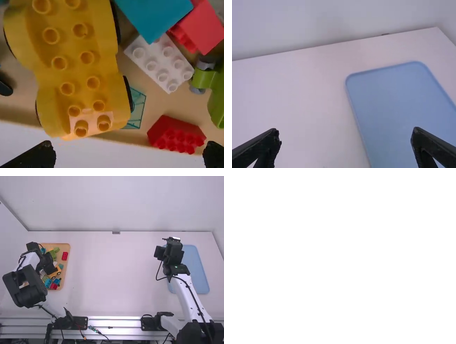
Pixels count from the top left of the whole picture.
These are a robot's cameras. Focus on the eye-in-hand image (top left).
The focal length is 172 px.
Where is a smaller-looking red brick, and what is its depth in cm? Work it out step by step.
Position in the image: (178, 137)
Edge pixels: (171, 151), (181, 121)
Size in the image = sqrt((181 - 171)**2 + (151 - 121)**2) = 32 px
Real size ~ 3.7 cm
Distance from the camera = focal length * real size / size in the image = 172 * 3.7 / 32 = 19.9 cm
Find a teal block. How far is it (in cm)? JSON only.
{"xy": [155, 6], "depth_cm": 9.5}
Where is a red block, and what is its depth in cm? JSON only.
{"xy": [209, 24], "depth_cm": 10.4}
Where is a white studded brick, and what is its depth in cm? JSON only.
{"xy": [158, 65], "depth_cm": 13.8}
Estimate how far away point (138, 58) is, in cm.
12.9
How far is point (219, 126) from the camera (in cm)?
14.5
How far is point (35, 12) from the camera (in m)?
0.090
